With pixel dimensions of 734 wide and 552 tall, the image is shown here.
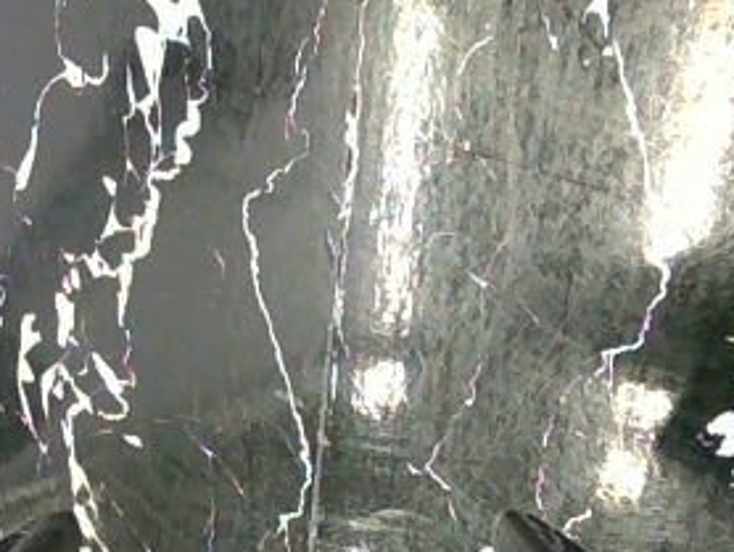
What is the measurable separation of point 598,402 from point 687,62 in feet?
0.172

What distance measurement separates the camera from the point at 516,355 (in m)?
0.173

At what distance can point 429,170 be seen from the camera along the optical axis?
0.583 ft

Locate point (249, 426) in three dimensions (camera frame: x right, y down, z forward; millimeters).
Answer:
(-25, 32, 219)

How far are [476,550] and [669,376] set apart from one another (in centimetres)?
5.2

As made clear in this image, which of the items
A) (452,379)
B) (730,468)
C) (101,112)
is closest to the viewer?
(730,468)

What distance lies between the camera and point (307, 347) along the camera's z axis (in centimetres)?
20.4

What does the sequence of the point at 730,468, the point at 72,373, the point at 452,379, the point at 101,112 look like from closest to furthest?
1. the point at 730,468
2. the point at 452,379
3. the point at 101,112
4. the point at 72,373

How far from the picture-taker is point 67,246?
0.814ft

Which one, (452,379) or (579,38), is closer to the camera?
(579,38)

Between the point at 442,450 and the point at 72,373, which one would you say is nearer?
the point at 442,450

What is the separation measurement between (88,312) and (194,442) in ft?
0.143

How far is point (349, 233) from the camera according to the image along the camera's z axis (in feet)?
0.628

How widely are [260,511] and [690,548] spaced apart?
0.098 metres

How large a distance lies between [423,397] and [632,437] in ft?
0.132

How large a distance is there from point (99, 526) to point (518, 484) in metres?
0.135

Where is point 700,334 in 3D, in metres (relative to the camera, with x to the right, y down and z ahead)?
(0.048, 0.009, 0.153)

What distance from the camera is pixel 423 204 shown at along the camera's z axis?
7.08 inches

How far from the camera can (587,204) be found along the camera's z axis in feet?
0.527

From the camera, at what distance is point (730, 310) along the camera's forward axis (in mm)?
150

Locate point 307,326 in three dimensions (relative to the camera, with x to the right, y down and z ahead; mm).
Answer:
(-12, 10, 203)

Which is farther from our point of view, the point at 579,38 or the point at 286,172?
the point at 286,172

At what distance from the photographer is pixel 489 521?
184mm
